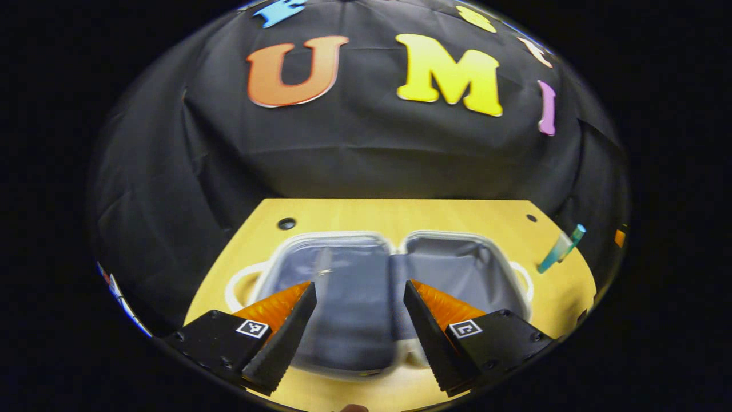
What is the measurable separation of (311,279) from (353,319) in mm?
95

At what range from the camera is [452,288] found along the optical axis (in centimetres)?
27.1

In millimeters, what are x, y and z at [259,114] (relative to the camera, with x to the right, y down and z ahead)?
(-299, -303, 387)

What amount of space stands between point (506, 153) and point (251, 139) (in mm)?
810

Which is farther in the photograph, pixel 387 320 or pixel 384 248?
pixel 384 248

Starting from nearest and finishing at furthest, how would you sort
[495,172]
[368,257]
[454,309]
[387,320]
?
[454,309], [387,320], [368,257], [495,172]

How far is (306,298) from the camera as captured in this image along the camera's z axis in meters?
0.112

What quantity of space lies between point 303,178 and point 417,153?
33.9cm

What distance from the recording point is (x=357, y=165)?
494mm

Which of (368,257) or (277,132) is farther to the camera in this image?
(277,132)

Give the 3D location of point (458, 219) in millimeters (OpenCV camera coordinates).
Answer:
(264, 37, 466)

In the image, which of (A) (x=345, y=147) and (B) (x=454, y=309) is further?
(A) (x=345, y=147)

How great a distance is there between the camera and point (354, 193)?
1.779 feet

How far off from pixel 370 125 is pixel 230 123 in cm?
42.6

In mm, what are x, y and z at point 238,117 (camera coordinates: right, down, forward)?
(-375, -307, 376)

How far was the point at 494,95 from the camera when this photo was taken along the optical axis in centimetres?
33.5

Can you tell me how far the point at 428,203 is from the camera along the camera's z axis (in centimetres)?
54.0

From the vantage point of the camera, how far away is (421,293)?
0.115m

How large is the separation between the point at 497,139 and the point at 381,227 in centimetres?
48.4

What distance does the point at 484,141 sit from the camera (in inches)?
16.95

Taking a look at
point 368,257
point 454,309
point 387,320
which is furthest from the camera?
point 368,257

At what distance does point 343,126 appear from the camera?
1.420 ft

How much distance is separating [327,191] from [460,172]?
41.4cm
